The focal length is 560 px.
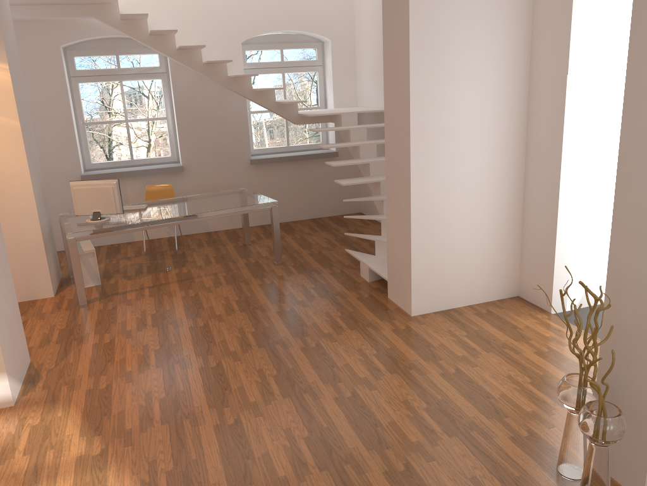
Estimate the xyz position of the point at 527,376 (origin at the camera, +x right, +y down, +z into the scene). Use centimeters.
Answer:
(142, 93, 390)

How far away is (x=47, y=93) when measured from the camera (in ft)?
23.3

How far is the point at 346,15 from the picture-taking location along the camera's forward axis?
26.4 ft

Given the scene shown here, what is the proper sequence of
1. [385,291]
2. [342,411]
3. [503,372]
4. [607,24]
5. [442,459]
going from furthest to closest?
1. [385,291]
2. [607,24]
3. [503,372]
4. [342,411]
5. [442,459]

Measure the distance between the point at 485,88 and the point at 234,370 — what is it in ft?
9.96

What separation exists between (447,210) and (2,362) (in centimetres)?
356

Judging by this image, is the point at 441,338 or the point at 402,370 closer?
the point at 402,370

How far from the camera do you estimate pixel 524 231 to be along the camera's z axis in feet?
16.7

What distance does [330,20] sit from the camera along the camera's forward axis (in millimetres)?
8010

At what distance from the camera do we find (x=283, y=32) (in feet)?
26.7

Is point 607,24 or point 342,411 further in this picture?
point 607,24

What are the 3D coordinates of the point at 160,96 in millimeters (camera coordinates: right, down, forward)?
(-2770, -2480, 9501)

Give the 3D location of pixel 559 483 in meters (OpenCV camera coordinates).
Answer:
(1.21, 1.24, 2.88)

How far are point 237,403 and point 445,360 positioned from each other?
61.3 inches

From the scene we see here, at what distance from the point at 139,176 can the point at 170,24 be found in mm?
2045

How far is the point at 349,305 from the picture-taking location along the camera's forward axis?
527 centimetres

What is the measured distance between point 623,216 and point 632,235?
10 centimetres

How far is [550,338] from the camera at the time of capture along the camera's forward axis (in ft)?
14.5

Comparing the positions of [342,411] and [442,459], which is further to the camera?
[342,411]

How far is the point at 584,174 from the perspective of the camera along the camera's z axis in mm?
4623

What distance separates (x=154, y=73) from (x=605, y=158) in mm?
5869

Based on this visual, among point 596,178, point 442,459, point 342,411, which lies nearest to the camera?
point 442,459

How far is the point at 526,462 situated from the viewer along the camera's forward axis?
10.0 ft
